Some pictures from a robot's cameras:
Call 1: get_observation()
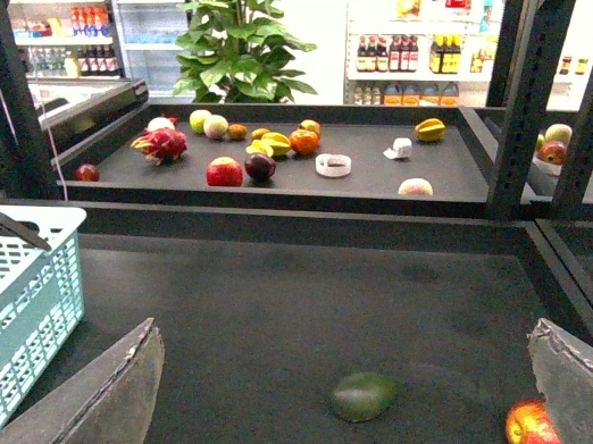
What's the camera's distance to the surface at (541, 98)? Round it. Depth: 32 inches.
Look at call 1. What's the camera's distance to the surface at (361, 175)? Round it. Looks like 49 inches.
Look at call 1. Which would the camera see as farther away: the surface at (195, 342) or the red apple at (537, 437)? the surface at (195, 342)
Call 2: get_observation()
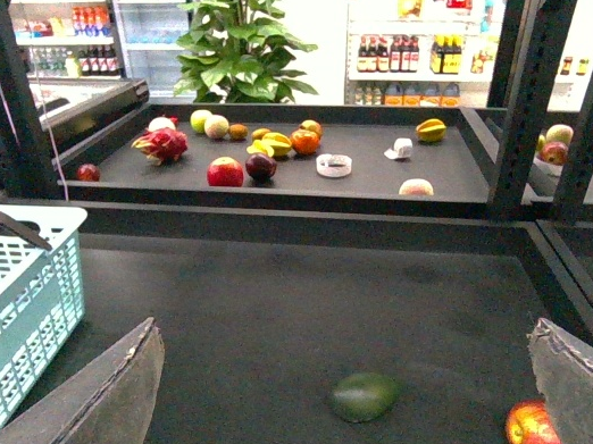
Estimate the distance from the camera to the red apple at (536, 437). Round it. Approximately 20 inches.
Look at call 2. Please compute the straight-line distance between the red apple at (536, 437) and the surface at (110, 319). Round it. Straight line: 25 inches.
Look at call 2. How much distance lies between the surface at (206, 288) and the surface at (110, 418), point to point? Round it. They're about 30 inches apart.
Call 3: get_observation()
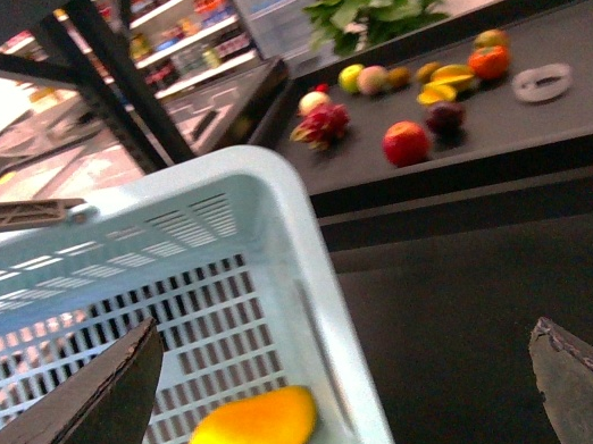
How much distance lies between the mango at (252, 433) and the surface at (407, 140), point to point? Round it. About 27 inches apart.
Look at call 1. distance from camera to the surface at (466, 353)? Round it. That's 27 inches.
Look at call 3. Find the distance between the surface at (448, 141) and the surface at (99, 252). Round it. The distance is about 32 inches.
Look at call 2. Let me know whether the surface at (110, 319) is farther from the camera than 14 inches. Yes.
